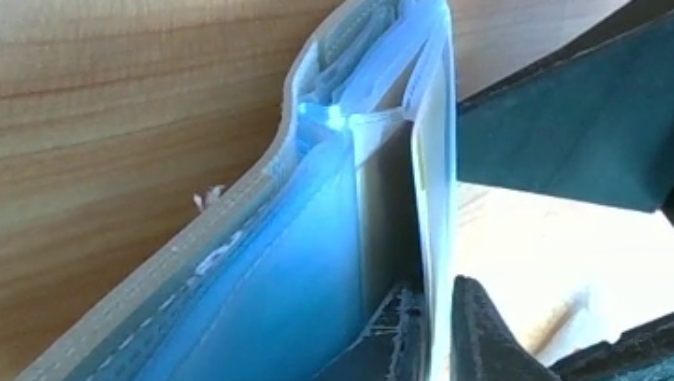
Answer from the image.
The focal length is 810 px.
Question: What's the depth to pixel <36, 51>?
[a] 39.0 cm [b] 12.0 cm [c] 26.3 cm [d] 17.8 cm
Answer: [b] 12.0 cm

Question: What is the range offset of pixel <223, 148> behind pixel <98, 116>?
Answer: 2.1 cm

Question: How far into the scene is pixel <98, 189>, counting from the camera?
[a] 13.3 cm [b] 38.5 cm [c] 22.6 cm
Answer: [a] 13.3 cm

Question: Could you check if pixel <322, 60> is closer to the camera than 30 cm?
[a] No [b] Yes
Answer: [b] Yes

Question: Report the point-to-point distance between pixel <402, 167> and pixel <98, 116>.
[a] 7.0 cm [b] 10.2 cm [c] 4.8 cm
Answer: [c] 4.8 cm

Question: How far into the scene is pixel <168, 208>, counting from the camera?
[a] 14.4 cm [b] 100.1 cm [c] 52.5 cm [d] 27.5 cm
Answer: [a] 14.4 cm

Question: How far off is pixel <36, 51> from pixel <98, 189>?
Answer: 2.4 cm

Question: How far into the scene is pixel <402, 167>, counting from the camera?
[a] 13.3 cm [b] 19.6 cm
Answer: [a] 13.3 cm

